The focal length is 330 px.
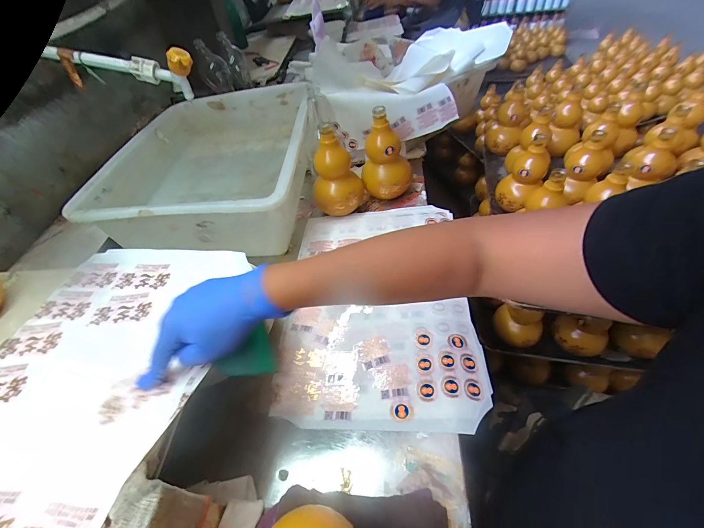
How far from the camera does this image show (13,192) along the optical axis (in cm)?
70.5

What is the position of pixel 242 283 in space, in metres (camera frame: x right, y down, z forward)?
(-0.099, 0.018, 0.297)

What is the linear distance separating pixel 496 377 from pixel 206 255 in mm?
784

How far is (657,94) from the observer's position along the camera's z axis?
1299mm

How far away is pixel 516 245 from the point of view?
0.275 meters

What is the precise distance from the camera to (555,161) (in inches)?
35.01

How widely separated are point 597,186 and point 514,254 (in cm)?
49.3

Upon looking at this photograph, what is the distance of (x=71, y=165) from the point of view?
2.748 ft

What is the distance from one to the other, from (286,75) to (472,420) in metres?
1.251

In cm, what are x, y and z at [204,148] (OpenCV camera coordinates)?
(-34.6, -26.9, 77.1)

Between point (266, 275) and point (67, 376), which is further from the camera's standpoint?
point (67, 376)

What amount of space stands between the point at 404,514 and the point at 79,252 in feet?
2.541

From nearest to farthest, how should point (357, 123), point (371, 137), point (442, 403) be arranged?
point (442, 403) → point (371, 137) → point (357, 123)

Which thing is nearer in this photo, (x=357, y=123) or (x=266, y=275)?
(x=266, y=275)

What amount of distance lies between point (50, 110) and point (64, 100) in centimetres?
4.6

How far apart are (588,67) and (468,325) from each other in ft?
5.321

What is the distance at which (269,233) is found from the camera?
57.4 centimetres

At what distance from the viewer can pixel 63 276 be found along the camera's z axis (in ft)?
1.508

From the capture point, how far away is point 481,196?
3.659 feet

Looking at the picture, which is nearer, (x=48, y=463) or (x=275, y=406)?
(x=48, y=463)

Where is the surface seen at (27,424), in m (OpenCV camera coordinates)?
(-0.313, 0.155, 0.317)

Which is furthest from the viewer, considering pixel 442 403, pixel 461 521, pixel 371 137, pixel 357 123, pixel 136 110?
pixel 136 110

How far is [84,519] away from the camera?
25.7 centimetres
